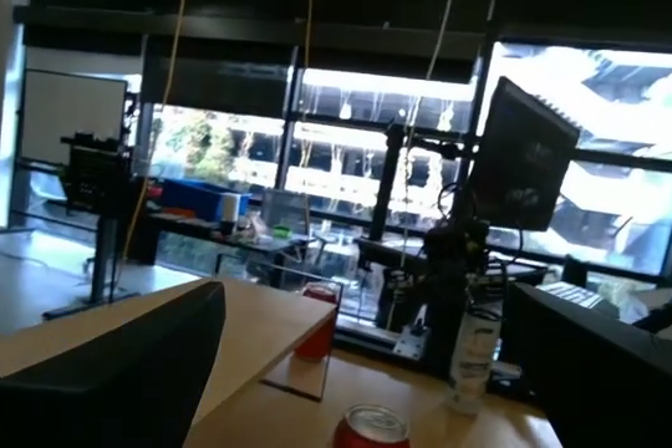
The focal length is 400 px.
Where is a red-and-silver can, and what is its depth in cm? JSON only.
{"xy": [372, 428], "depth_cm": 33.3}
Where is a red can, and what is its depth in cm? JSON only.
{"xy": [314, 350], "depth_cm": 70.5}
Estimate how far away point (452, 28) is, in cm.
313.6
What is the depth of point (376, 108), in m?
3.372
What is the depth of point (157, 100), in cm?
372.0
